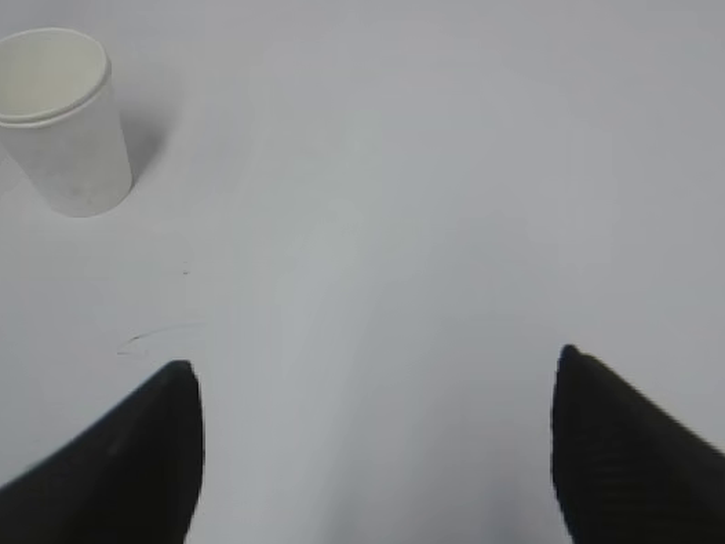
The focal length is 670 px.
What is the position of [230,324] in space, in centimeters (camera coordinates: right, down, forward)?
(-7.2, 2.9, 37.5)

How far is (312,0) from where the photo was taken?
551 millimetres

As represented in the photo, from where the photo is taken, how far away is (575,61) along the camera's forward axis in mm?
512

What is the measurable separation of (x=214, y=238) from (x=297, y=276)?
0.058m

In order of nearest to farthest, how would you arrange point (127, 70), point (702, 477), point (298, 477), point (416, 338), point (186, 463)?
point (702, 477) < point (186, 463) < point (298, 477) < point (416, 338) < point (127, 70)

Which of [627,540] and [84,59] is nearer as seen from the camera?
[627,540]

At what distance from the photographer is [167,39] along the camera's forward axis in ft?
1.704

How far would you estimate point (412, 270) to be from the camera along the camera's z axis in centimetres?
39.7

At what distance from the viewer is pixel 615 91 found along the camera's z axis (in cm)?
49.2

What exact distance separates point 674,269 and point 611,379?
12.85 inches

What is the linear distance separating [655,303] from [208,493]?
0.858 ft

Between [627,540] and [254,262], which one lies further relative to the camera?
[254,262]

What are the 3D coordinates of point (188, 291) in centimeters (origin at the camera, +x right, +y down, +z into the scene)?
(-9.8, 1.1, 38.7)

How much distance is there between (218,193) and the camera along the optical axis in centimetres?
43.0

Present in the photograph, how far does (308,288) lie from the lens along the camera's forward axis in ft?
1.276

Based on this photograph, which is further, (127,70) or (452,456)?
(127,70)

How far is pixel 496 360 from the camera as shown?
0.363 metres

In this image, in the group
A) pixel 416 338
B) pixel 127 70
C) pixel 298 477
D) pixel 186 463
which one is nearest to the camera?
pixel 186 463

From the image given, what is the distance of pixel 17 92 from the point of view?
383mm

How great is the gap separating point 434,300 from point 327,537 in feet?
0.458

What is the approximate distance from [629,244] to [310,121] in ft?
0.740

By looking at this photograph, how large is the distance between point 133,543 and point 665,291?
363 mm

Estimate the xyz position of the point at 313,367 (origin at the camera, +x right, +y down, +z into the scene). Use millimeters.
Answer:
(-26, 50, 360)
